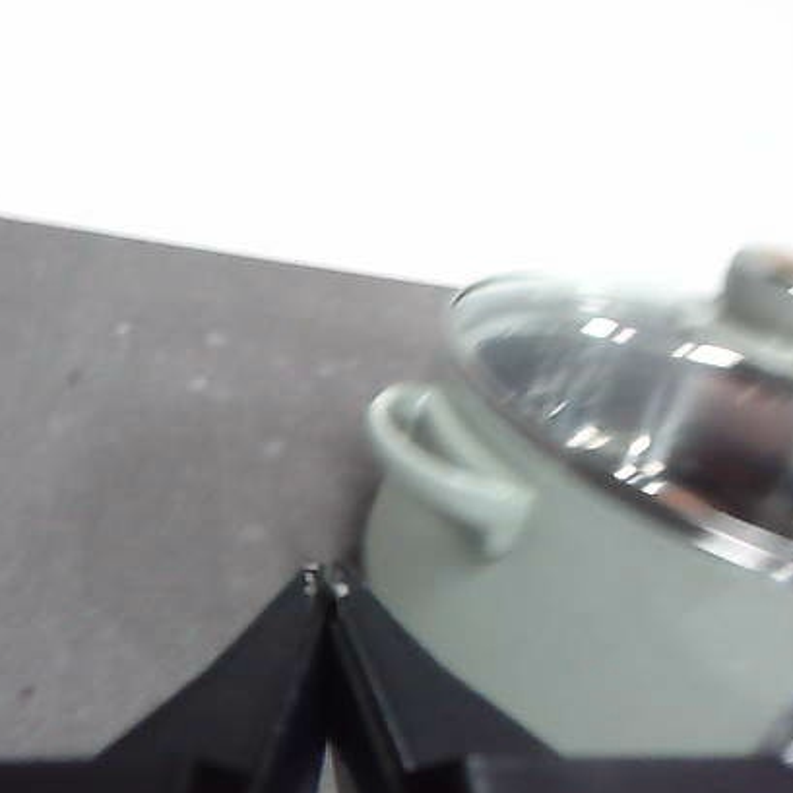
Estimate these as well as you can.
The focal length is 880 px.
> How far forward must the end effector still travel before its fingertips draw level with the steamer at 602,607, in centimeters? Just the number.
11.8
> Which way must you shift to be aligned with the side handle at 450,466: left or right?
right
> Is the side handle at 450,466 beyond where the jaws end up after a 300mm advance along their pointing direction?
No
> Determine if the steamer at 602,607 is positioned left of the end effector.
No
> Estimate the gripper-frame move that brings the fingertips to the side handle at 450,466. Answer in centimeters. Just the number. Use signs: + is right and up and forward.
[4.4, -5.3, 16.6]
